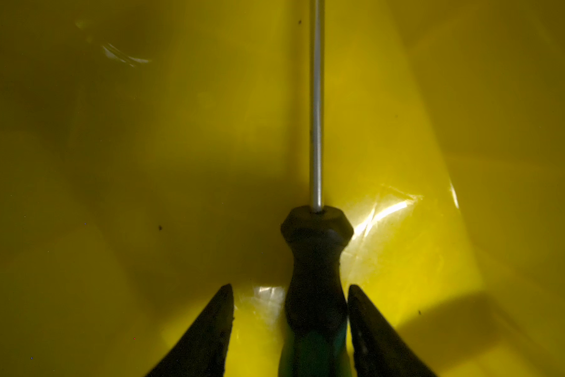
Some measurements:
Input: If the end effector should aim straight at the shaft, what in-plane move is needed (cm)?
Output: right: 1.0; up: 9.1
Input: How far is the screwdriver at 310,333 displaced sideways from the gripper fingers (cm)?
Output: right: 0.7
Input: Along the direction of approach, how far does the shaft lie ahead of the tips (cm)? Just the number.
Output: 3.4
